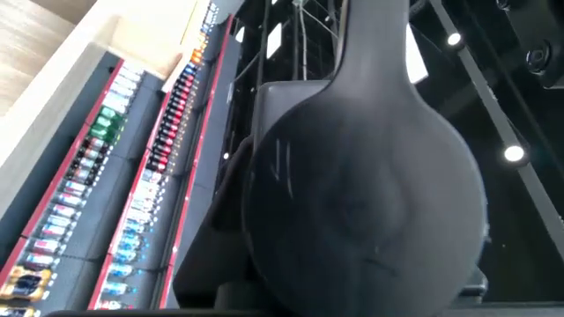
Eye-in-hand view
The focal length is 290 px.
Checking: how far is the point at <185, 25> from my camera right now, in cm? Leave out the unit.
77.6

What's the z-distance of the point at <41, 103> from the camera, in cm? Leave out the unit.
38.0

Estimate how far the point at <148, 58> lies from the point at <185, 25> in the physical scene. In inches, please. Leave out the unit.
5.3

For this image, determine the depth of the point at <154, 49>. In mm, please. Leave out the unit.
746

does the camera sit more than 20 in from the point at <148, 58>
yep

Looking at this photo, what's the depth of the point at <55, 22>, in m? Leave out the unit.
0.645

